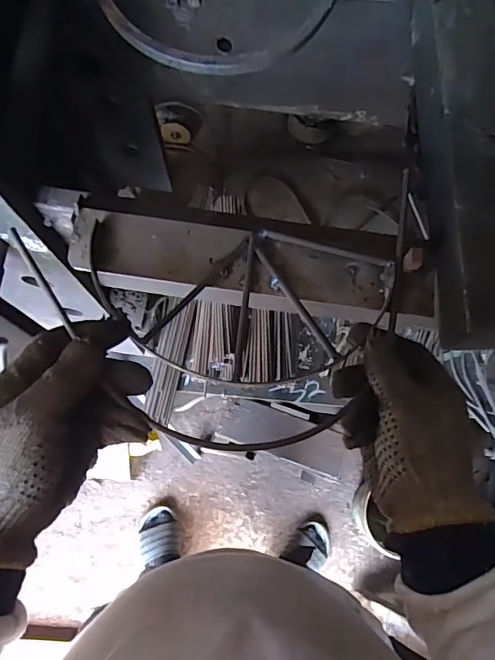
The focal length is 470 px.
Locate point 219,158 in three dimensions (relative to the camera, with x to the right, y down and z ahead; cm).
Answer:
(-8.4, -51.7, 153.4)

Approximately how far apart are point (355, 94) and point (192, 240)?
34.3cm

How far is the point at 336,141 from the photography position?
1484 mm

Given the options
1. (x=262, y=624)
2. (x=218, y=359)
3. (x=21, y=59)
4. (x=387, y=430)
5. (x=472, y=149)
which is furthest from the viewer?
(x=218, y=359)

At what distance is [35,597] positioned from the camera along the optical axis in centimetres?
111.9

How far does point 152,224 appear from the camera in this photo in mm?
378

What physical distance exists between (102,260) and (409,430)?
250mm

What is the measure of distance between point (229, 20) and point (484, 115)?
29.7 centimetres

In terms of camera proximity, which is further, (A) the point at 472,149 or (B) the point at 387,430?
(A) the point at 472,149

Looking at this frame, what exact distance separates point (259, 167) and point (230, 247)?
1.246 meters

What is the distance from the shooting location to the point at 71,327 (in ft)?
1.048

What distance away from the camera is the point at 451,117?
357 millimetres

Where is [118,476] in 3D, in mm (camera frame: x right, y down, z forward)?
(-345, 397, 1248)

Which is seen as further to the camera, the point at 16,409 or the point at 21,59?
the point at 21,59

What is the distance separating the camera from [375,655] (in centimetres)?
28.9

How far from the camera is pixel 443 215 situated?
14.08 inches

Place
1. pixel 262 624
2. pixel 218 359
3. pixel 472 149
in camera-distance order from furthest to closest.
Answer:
pixel 218 359 > pixel 472 149 > pixel 262 624

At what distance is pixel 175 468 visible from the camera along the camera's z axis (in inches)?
49.55

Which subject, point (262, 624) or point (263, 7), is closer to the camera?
point (262, 624)

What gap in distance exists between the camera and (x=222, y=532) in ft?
3.947

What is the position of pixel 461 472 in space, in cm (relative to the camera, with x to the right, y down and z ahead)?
(13.7, 9.2, 28.9)

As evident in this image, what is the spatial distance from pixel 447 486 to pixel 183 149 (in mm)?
1456

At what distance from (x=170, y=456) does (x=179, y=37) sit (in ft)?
3.235
